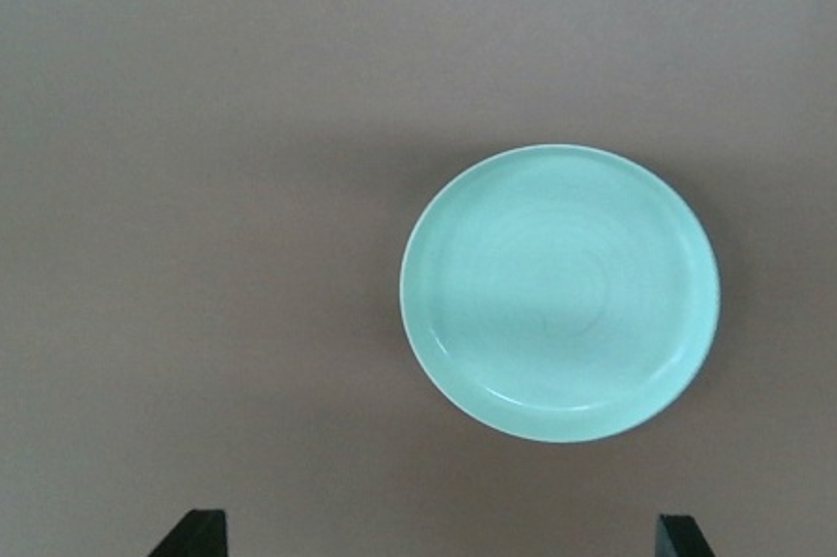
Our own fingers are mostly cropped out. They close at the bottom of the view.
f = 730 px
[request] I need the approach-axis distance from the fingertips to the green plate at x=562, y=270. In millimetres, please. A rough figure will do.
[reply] 274 millimetres
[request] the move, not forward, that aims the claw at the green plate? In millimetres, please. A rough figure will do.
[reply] Right by 53 millimetres; up by 29 millimetres
